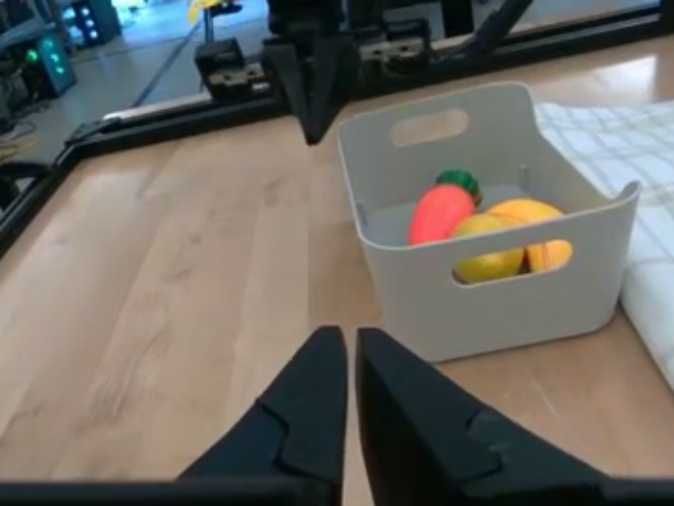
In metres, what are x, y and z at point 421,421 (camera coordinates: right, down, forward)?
(0.010, 0.020, 0.072)

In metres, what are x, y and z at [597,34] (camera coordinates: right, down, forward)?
(0.282, -0.238, 0.681)

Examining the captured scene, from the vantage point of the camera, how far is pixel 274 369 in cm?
35.5

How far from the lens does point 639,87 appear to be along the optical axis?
0.581m

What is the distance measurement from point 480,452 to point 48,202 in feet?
2.192

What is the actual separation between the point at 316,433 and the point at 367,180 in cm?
39.3

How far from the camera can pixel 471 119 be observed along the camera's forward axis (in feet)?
1.434

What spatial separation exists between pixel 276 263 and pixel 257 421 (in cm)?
38.3

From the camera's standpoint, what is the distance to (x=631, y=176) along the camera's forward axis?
1.351 ft

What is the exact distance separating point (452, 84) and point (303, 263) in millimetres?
348

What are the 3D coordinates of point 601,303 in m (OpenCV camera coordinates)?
(0.130, 0.025, 0.310)

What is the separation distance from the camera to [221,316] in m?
0.409

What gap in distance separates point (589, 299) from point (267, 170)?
35.9 cm

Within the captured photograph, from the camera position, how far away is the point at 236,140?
2.222ft

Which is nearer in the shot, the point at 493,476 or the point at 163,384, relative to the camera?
the point at 493,476

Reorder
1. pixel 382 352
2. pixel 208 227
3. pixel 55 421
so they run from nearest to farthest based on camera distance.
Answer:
pixel 382 352
pixel 55 421
pixel 208 227

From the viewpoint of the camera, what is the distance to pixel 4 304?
481 mm

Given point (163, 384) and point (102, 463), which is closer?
point (102, 463)

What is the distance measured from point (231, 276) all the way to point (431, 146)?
173 millimetres

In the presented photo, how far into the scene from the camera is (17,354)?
0.419 meters

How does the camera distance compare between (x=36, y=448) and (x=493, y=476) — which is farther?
(x=36, y=448)

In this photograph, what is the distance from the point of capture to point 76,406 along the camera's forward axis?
14.14 inches

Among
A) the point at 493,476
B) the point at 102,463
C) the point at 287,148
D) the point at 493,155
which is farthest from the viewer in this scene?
the point at 287,148
